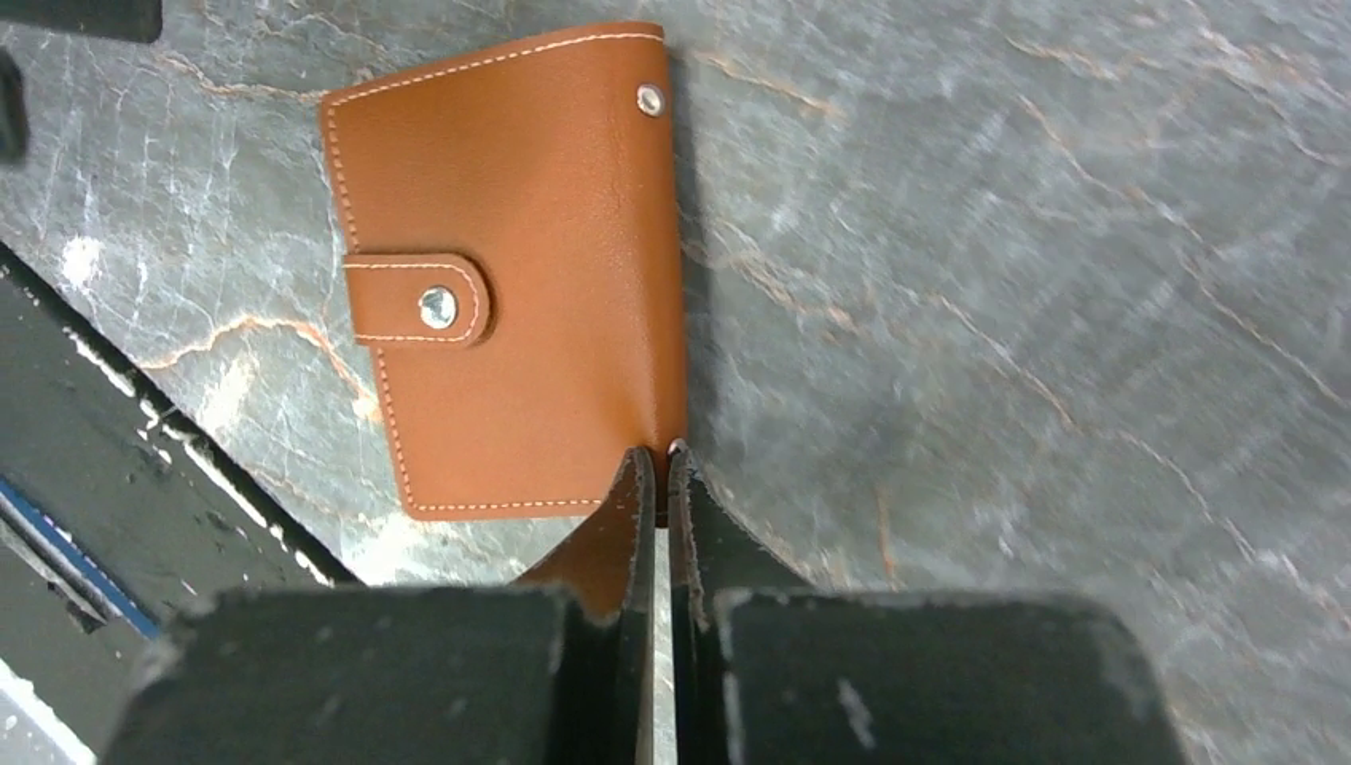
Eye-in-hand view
Looking at the brown leather folding card holder at <499, 147>, how wide is it?
Answer:
7.9 cm
the depth at the brown leather folding card holder at <499, 147>?
Answer:
14.8 cm
